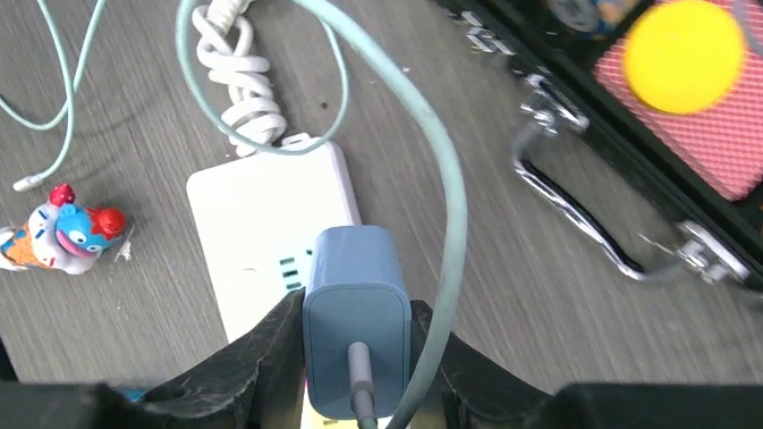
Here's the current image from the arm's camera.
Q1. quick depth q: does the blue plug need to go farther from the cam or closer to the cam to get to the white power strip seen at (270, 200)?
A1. Farther

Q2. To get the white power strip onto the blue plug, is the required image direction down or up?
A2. Down

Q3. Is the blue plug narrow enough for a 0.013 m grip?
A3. No

